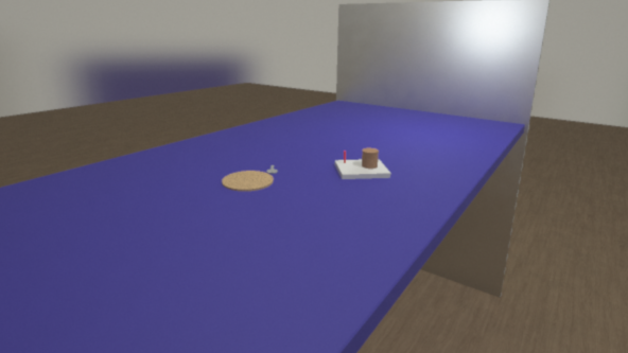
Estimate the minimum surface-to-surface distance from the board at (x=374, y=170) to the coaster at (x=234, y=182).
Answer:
0.135 m.
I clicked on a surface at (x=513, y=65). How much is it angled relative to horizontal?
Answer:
90°.
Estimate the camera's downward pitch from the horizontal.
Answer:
21°.
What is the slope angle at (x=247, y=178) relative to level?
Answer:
0°.
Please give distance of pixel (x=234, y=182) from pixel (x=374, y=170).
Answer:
0.280 m.
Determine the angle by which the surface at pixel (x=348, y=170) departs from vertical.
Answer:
88°.
